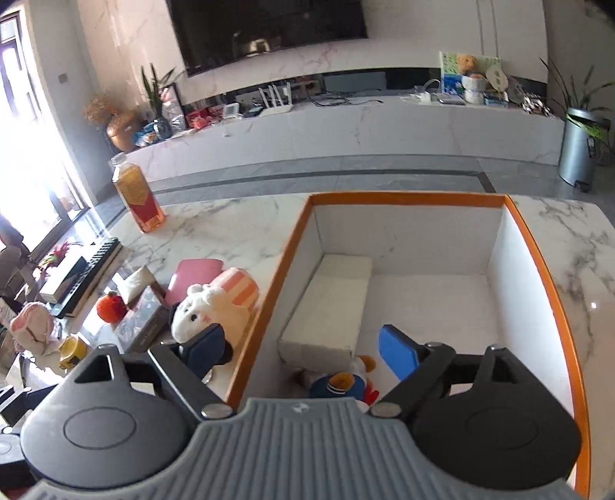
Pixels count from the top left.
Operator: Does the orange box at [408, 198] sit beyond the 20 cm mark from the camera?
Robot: yes
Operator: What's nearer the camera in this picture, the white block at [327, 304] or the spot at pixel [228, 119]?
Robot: The white block at [327, 304], I think.
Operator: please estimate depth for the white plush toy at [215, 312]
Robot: Approximately 26.6 cm.
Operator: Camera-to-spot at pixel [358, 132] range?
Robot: 145.9 cm from the camera.
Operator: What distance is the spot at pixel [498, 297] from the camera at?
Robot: It's about 25.4 cm away.
